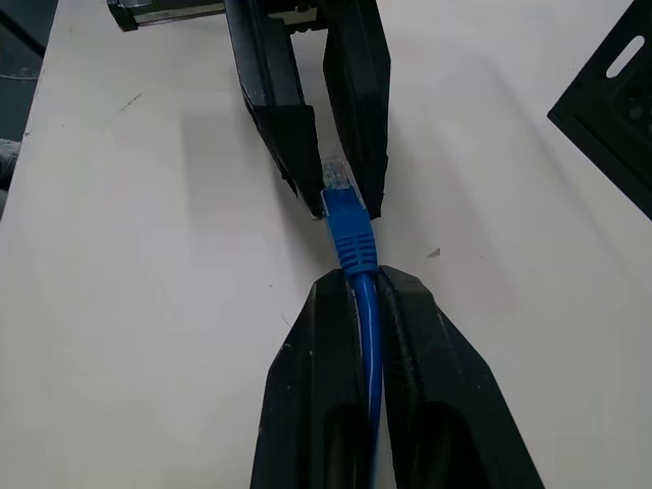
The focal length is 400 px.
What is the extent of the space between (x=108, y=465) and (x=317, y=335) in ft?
0.310

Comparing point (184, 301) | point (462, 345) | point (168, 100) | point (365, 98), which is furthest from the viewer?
point (168, 100)

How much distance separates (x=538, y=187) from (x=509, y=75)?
0.076m

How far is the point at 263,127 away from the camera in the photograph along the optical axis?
4.13 inches

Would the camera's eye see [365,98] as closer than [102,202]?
Yes

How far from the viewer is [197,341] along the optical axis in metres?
0.136

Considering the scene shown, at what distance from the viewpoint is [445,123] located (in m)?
0.198

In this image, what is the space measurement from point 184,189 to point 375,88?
0.092 meters

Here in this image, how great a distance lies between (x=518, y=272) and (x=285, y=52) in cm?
12.3

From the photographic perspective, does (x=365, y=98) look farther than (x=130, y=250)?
No

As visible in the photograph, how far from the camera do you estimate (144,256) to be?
150 mm

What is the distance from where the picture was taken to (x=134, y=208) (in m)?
0.160

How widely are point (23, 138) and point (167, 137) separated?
6.3 cm

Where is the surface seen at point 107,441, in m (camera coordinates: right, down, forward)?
(-0.065, 0.061, 0.122)

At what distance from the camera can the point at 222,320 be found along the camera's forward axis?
14.1cm

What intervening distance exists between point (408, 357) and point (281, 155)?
63mm

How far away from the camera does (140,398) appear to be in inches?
5.03

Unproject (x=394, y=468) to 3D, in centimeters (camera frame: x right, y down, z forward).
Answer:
(1.3, 3.9, 7.0)

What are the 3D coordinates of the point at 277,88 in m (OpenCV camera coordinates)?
(-0.011, -0.041, 0.105)

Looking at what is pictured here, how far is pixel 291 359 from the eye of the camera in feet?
0.225

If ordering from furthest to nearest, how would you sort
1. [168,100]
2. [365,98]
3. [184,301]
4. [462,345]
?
[168,100] → [184,301] → [365,98] → [462,345]

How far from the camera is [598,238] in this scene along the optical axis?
175 millimetres
